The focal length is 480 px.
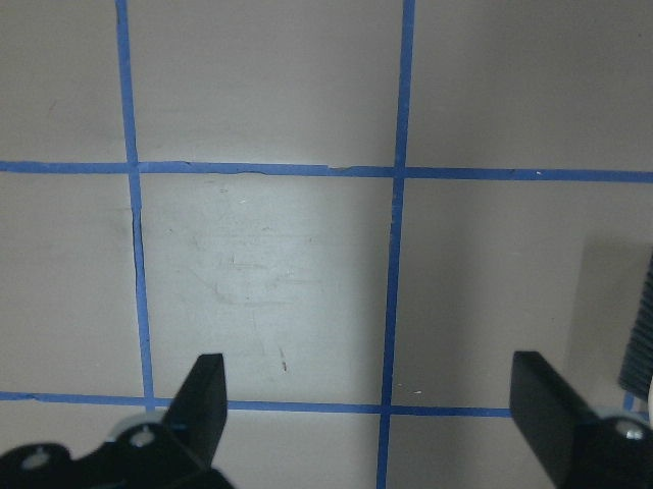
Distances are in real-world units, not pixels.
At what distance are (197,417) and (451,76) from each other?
368mm

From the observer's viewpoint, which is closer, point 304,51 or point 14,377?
point 304,51

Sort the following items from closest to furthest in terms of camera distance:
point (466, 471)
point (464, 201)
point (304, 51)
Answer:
1. point (304, 51)
2. point (464, 201)
3. point (466, 471)

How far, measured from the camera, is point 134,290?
1.495 ft

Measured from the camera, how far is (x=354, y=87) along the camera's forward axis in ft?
1.340

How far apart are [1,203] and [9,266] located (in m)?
0.061

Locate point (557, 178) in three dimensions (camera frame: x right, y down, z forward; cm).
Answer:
(19.7, -5.7, 42.2)

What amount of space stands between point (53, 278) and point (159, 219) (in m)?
0.122

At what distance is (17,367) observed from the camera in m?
0.478

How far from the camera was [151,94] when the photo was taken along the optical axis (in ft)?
1.358

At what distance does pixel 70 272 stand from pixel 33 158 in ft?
0.359

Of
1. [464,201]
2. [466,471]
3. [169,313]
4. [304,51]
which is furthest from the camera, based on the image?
[466,471]

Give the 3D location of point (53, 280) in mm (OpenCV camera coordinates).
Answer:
(-269, 36, 455)

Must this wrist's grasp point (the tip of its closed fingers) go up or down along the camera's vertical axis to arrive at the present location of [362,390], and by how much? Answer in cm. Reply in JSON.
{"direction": "down", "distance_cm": 10.8}

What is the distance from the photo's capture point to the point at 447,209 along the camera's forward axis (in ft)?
1.413

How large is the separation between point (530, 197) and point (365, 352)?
21.1 cm

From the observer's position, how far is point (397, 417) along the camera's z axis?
48.0 centimetres

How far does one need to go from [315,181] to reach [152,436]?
34.3 cm

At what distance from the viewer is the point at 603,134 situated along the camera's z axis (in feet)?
1.354

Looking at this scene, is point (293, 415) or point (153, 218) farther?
point (293, 415)

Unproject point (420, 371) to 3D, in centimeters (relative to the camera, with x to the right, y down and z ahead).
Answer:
(8.4, 12.6, 46.8)

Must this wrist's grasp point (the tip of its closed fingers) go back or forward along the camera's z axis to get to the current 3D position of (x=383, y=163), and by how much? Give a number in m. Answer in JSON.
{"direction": "forward", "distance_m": 0.264}

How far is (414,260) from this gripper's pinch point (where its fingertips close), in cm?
29.1

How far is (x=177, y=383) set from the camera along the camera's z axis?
18.81 inches

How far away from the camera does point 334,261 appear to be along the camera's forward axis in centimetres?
44.5

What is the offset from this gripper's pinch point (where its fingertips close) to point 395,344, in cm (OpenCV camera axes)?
(4.7, 6.0, 30.3)

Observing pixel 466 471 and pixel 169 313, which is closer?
pixel 169 313
